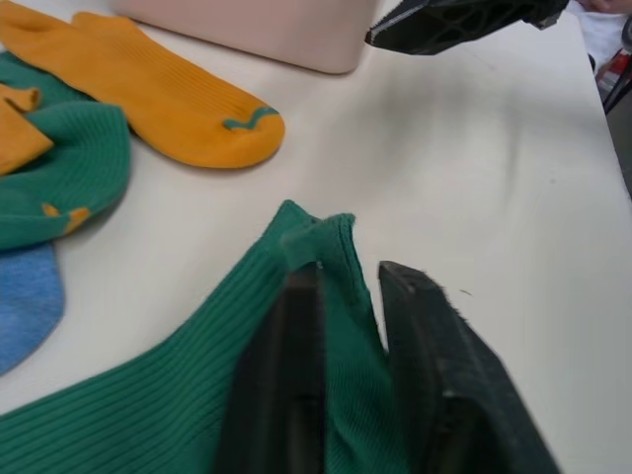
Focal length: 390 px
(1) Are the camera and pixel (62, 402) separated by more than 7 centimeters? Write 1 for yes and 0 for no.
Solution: 1
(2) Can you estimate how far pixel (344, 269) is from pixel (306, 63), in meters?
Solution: about 0.247 meters
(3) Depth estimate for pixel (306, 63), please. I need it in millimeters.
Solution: about 299 millimeters
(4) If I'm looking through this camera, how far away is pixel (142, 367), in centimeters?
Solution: about 13.6 centimeters
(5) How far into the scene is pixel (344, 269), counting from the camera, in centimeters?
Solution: about 9.6 centimeters
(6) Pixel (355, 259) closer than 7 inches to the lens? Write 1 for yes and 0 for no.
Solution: 1
